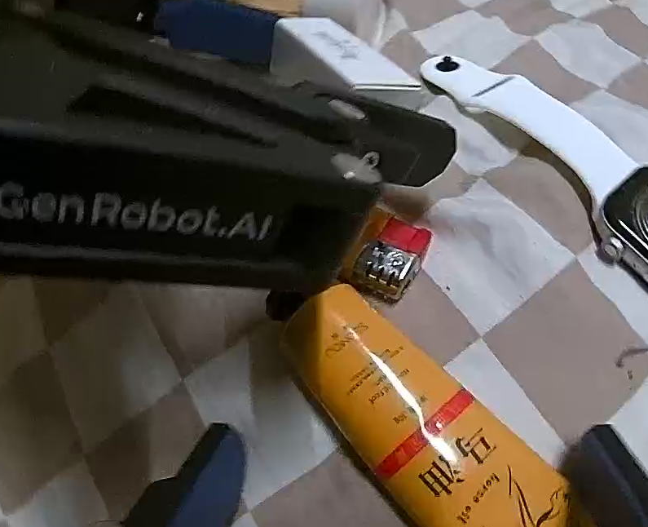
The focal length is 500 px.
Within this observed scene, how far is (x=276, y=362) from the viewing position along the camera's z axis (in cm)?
13.4

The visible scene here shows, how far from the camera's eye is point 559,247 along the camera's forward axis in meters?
0.136

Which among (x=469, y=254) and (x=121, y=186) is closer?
(x=121, y=186)

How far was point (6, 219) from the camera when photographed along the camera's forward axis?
0.047m

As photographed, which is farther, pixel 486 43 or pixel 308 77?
pixel 486 43

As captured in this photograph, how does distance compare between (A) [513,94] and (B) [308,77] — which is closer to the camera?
(B) [308,77]

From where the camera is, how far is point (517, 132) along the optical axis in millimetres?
158

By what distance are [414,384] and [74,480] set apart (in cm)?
10.1

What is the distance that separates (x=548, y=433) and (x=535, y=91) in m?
0.115

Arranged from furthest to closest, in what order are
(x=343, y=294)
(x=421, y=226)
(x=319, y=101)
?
(x=421, y=226) → (x=343, y=294) → (x=319, y=101)

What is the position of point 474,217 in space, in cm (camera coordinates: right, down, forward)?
(4.5, -1.4, 14.5)

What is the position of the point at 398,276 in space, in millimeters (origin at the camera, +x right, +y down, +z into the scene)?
(20, 4, 133)

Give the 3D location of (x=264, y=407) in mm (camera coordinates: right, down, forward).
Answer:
(-16, 37, 128)

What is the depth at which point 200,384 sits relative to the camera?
0.133 metres

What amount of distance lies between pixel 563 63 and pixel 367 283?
0.420 feet

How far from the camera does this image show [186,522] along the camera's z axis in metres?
0.080

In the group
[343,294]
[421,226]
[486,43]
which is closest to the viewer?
[343,294]

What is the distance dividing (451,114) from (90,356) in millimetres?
144

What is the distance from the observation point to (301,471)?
11.8 cm

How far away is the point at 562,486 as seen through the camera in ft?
0.324

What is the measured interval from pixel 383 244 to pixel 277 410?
0.053m

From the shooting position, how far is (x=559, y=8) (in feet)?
0.655

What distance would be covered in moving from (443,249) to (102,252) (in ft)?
0.348
